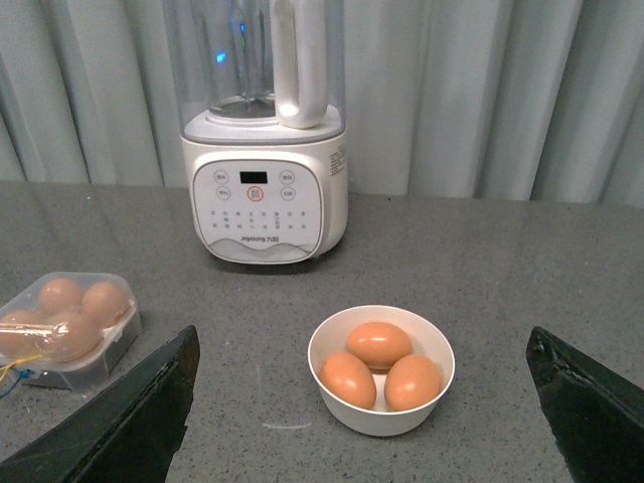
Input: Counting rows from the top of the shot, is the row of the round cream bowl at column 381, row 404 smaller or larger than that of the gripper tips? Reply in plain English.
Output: The row number is larger for the round cream bowl at column 381, row 404.
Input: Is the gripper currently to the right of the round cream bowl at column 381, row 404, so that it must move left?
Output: no
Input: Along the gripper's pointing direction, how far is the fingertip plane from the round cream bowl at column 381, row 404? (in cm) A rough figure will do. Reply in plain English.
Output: The gripper's remaining advance to be level with the round cream bowl at column 381, row 404 is 14 cm.
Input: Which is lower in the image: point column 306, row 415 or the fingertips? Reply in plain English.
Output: Point column 306, row 415 is lower in the image.
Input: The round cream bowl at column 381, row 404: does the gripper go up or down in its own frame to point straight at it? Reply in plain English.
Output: For pointing at the round cream bowl at column 381, row 404, the required vertical shift in the gripper's frame is down.
